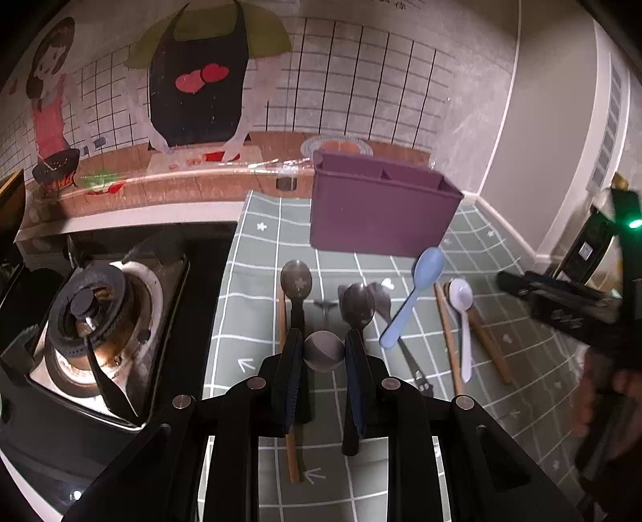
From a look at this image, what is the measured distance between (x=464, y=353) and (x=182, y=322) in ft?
0.918

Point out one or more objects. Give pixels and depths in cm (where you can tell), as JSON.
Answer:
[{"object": "blue plastic spoon", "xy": [413, 297], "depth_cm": 26.7}, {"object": "metal spoon bowl", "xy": [324, 350], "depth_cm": 11.4}, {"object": "purple utensil caddy", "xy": [381, 209], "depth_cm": 26.9}, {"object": "gas stove burner", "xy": [92, 317]}, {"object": "white plastic spoon", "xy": [463, 321], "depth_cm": 23.9}]

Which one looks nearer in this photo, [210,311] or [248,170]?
[210,311]

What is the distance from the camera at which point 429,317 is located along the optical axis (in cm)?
25.2

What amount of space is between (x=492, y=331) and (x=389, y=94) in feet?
1.200

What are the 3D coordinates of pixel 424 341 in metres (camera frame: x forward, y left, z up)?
(0.228, -0.104, -0.071)

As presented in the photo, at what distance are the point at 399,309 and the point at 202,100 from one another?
397 mm

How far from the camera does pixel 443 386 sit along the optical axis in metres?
0.191

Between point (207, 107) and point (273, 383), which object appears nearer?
point (273, 383)

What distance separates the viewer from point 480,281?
1.008 feet

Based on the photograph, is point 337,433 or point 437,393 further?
point 437,393

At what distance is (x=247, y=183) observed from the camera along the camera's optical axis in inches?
14.57

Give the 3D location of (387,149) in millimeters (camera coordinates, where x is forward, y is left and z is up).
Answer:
(366, -108, 203)

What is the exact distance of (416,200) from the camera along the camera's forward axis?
26.3cm

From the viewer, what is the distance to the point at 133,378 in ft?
0.486

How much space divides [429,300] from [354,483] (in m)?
0.213

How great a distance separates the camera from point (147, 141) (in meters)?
0.294

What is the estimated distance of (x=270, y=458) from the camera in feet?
0.443
